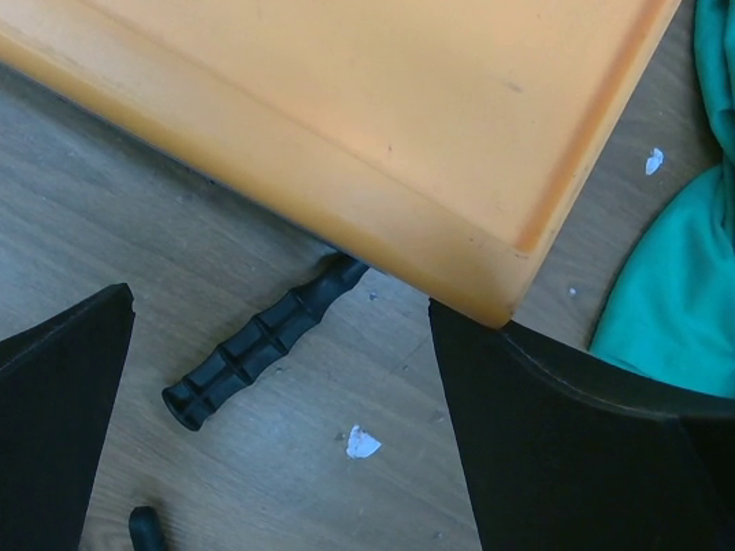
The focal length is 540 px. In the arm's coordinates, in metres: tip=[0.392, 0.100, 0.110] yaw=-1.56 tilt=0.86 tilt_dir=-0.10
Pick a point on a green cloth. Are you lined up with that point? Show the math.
Green cloth: pixel (667, 326)
Where the gripper would land if lowered vertically: (261, 266)
Offset right in the picture ≈ 0.196 m
Offset up in the picture ≈ -0.033 m
Picture right, in the arm's axes = (cos(yaw), sin(yaw)) = (cos(-1.56), sin(-1.56)) = (0.011, -1.000)
Picture up, in the arm's axes = (-sin(yaw), cos(yaw)) = (1.000, 0.011)
Move = offset right * picture right + offset up * picture up = 0.196 * (0.011, -1.000) + (-0.033) * (1.000, 0.011) = (-0.031, -0.196) m
New position = tip + move = (0.392, 0.100) + (-0.031, -0.196) = (0.361, -0.096) m
Distance to move = sqrt((-0.031)^2 + (-0.196)^2) = 0.198 m
Lined up (within 0.02 m)? 0.198 >= 0.02, so no
